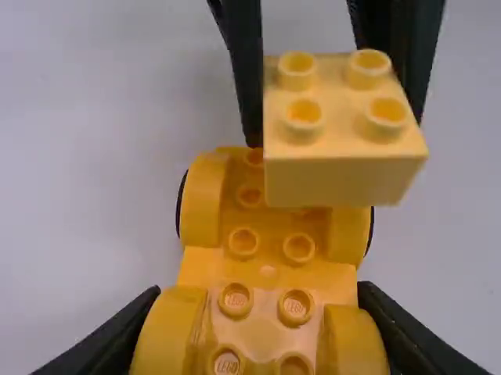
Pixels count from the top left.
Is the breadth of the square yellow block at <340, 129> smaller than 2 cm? no
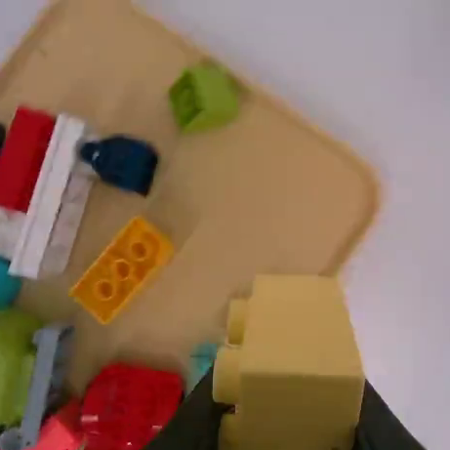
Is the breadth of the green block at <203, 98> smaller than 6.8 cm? yes
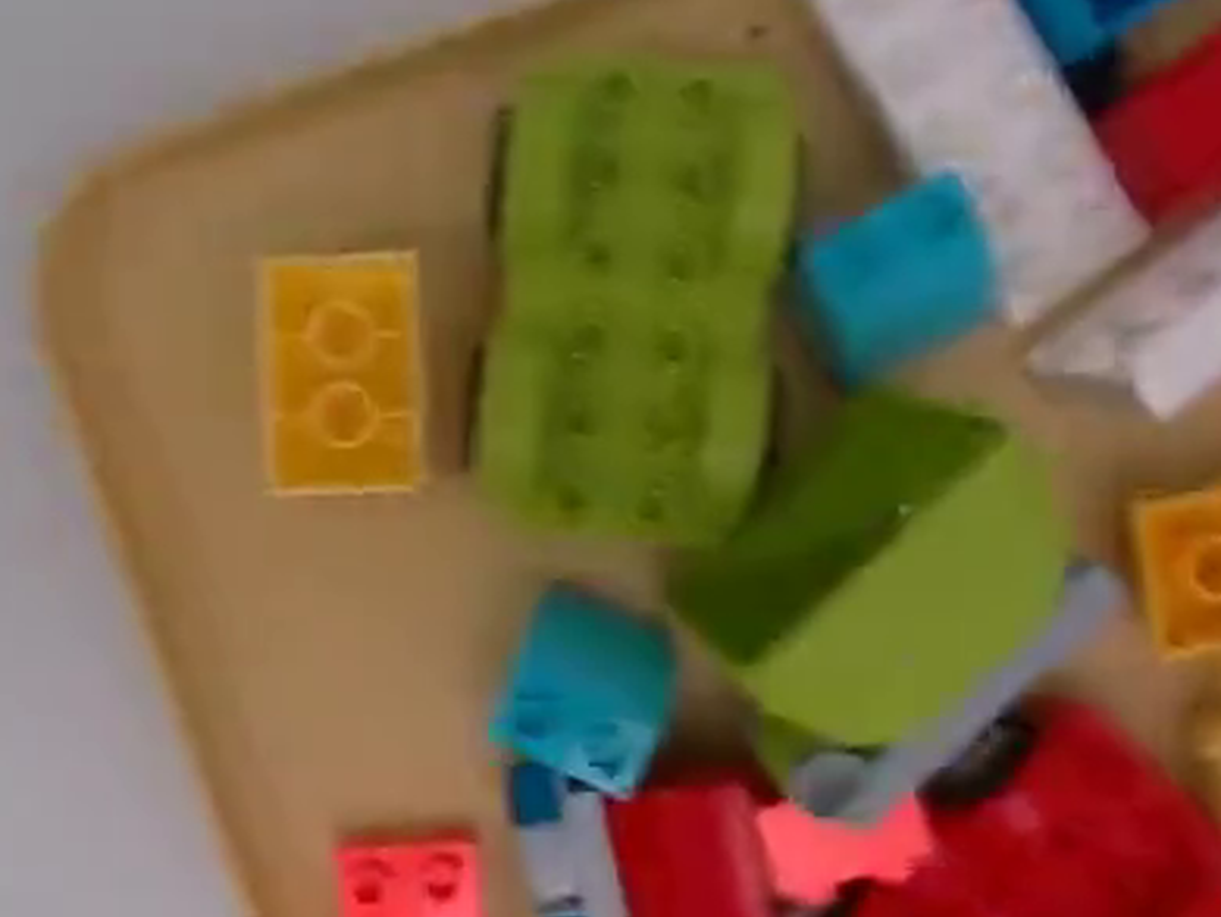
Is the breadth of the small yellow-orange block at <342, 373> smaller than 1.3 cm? no
